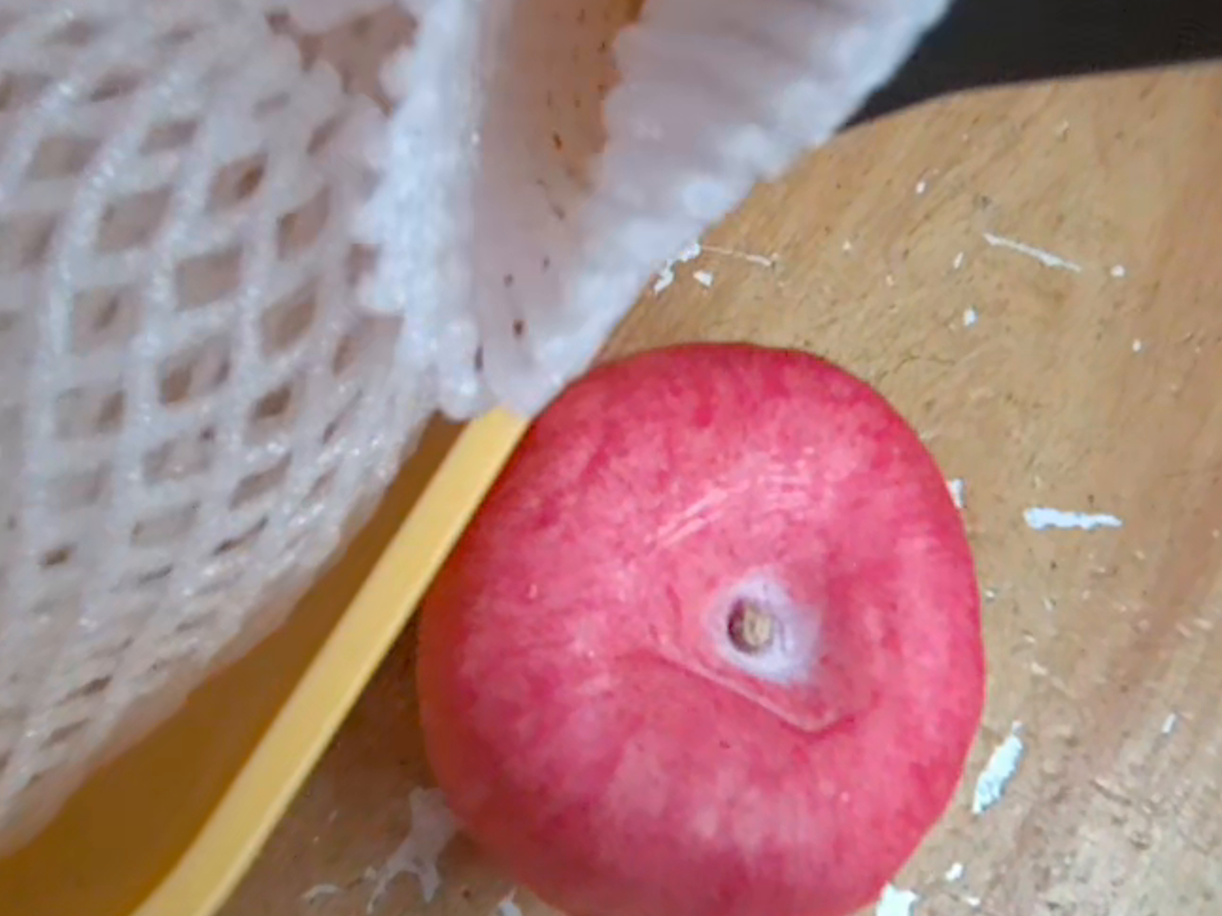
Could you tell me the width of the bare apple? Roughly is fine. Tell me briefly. Probably around 6 centimeters.
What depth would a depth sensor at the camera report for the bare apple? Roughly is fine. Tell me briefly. Depth: 15 centimeters.
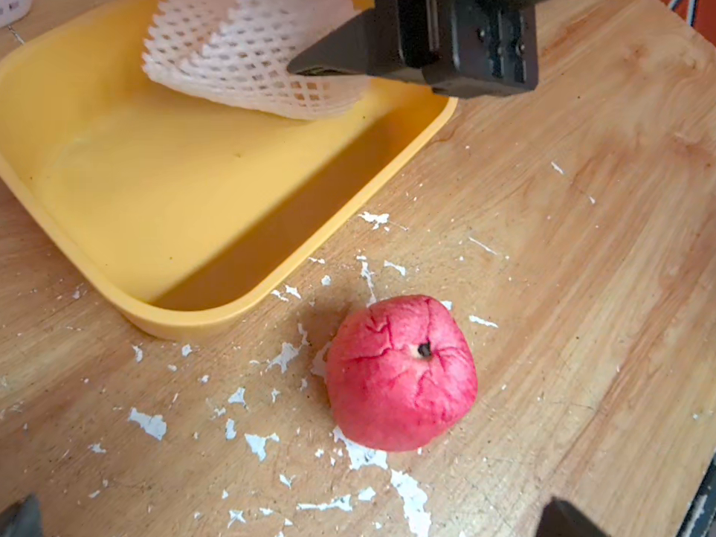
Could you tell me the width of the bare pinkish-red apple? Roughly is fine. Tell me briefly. Probably around 7 centimeters.
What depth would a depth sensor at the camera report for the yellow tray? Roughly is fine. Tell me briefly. Depth: 29 centimeters.
